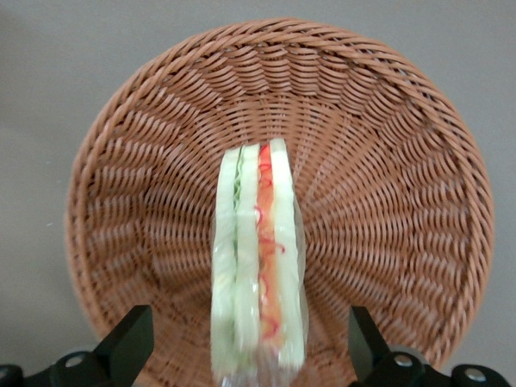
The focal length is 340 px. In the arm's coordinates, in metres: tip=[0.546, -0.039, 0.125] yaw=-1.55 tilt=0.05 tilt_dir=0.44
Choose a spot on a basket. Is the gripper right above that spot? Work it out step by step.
Basket: pixel (388, 200)
Where the gripper would land: (254, 307)
Gap right in the image ≈ 0.100 m
Gap up in the image ≈ 0.041 m
Image right, in the arm's axes = (cos(yaw), sin(yaw)) = (cos(-1.55), sin(-1.55)) = (0.021, -1.000)
Image up, in the arm's axes = (-sin(yaw), cos(yaw)) = (1.000, 0.021)
Move = gap right · image right + gap up · image up = 0.100 · (0.021, -1.000) + 0.041 · (1.000, 0.021) = (0.043, -0.099) m
Goal = tip + move = (0.546, -0.039) + (0.043, -0.099) = (0.589, -0.138) m
Distance to move = √(0.043² + (-0.099)²) = 0.108 m
Lined up (within 0.02 m)? 0.108 ≥ 0.02, so no
